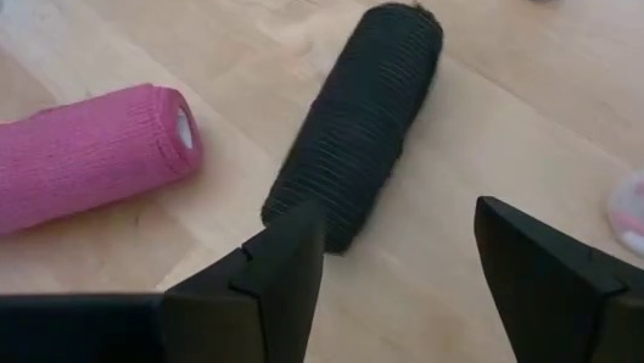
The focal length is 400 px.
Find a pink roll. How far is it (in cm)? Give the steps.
Location: (100, 149)
Edges: (61, 106), (90, 207)
Apparent span = √((90 - 61)² + (207 - 106)²) = 105 px
Actual span ≈ 4.1 cm
Distance = focal length × actual span / apparent span = 400 × 4.1 / 105 = 15.6 cm
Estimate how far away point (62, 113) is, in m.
0.152
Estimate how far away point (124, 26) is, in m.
0.213
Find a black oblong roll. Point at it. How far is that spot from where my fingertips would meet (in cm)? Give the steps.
Where the fingertips would meet: pixel (400, 213), depth ≈ 10.9 cm
Black oblong roll: pixel (347, 149), depth ≈ 13.8 cm
Ahead = object depth - fingertip depth = 13.8 - 10.9 = 2.9 cm
Right of the fingertips ≈ -1.6 cm
Down from the fingertips ≈ -1.7 cm
Distance = √(ahead² + right² + down²) = √(2.9² + (-1.6)² + (-1.7)²) = 3.7 cm
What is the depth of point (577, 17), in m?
0.201
